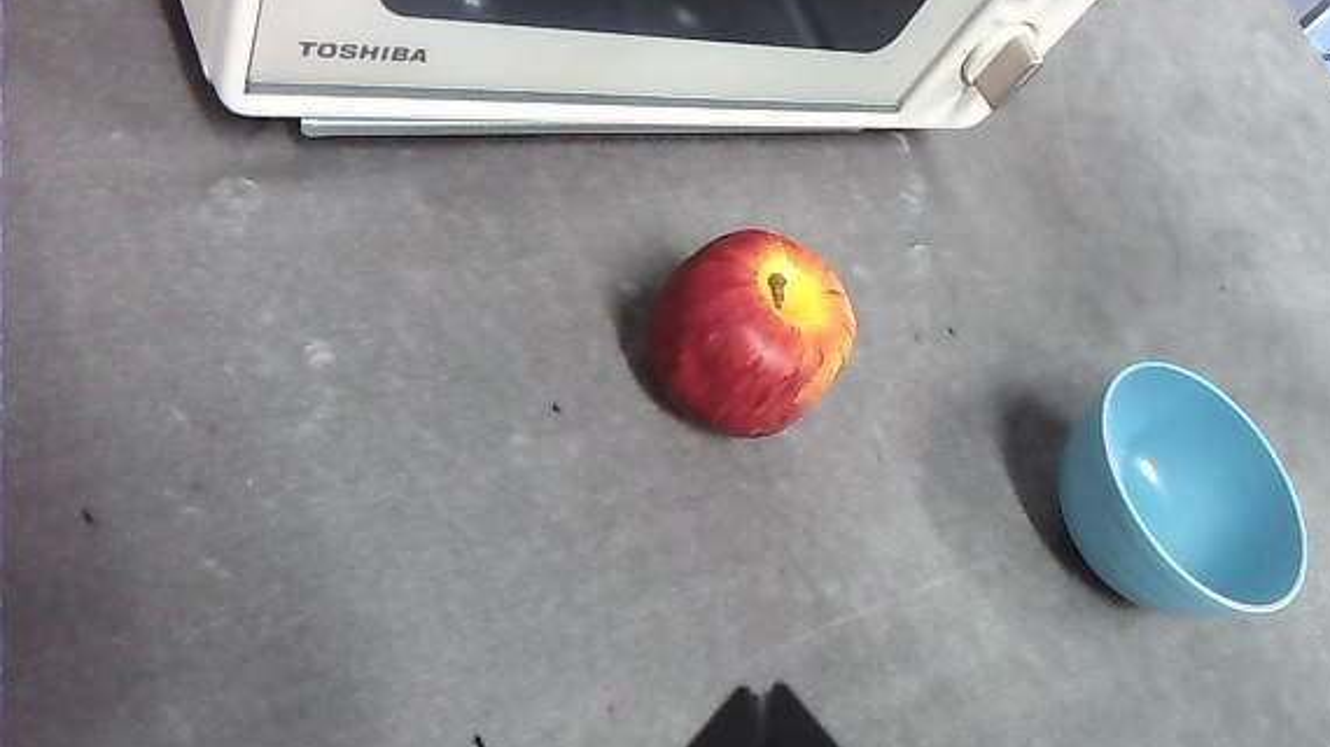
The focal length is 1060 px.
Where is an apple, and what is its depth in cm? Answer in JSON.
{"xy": [752, 332], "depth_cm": 37.0}
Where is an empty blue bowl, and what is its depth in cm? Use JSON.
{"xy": [1184, 489], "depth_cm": 52.4}
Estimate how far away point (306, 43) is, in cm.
33.1
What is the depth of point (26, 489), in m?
0.29
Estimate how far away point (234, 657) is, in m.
0.30
